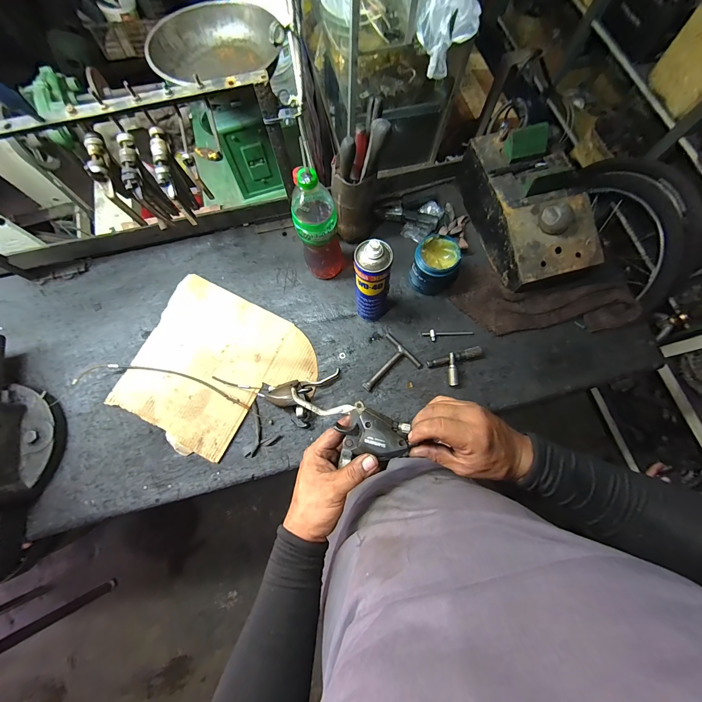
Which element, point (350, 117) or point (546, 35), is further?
point (546, 35)

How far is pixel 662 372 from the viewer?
3.472 feet

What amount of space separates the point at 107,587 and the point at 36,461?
0.386m

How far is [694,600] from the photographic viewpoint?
7.53 inches

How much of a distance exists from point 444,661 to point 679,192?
5.030 ft

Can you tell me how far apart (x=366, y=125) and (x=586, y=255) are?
506 millimetres

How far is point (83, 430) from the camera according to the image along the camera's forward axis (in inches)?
24.58

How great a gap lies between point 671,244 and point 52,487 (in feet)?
6.259

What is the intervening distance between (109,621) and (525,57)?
7.105 feet

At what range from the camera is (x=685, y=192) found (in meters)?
1.020

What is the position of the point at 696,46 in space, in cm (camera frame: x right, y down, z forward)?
(109.2, -96.2, 95.4)

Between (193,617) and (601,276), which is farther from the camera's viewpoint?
(193,617)

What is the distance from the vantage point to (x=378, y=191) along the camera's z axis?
756 mm

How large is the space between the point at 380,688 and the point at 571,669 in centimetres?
11.5

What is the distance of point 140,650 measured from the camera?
1.202 m

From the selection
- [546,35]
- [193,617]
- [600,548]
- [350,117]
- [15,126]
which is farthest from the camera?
[546,35]

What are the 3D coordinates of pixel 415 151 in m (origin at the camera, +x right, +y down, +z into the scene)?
(0.176, -0.546, 0.828)

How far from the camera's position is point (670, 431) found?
1.127 metres

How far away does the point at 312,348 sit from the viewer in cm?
66.3

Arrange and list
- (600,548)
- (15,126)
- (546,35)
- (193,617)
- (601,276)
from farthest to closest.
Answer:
(546,35) → (193,617) → (601,276) → (15,126) → (600,548)

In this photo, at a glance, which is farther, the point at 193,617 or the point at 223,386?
the point at 193,617

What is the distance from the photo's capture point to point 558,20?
4.668 feet

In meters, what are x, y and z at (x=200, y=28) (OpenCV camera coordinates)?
(-0.305, -0.654, 0.613)
